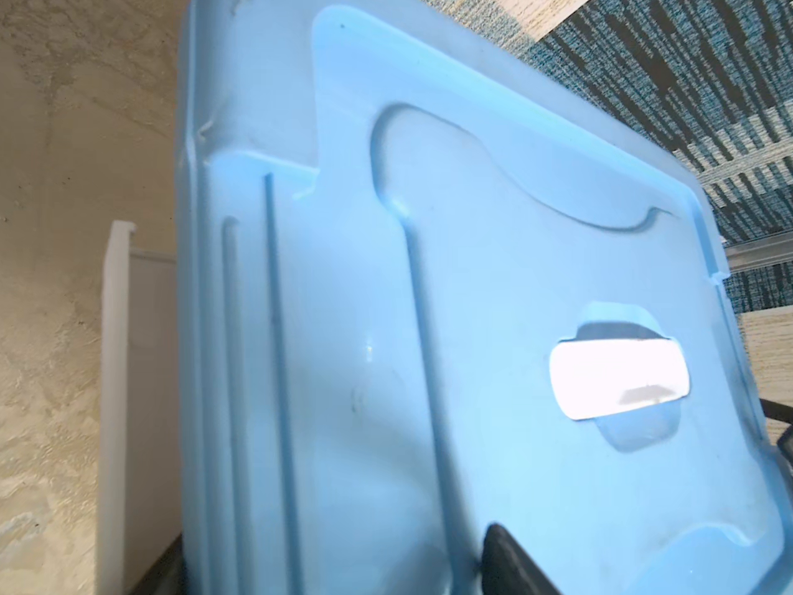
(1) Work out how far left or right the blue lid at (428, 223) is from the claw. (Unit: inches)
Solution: 1.0 to the right
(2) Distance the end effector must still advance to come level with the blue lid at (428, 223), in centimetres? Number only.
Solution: 5.5
